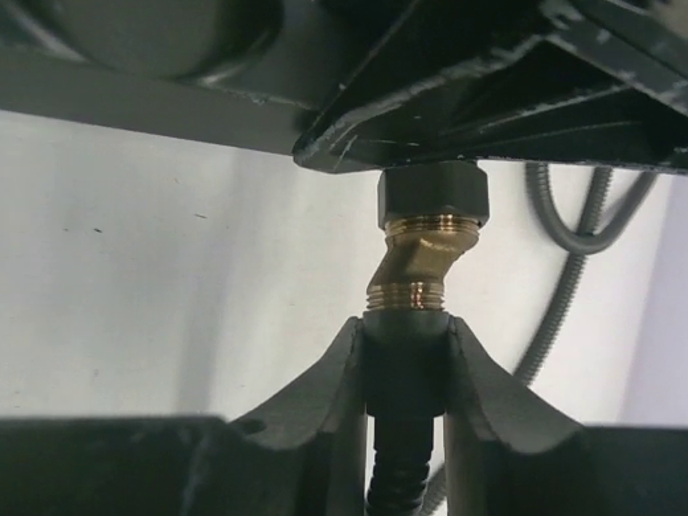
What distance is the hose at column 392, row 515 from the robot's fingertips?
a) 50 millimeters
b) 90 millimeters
a)
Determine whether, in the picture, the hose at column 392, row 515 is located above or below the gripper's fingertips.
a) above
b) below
b)
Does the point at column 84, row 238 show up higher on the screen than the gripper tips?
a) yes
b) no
a)
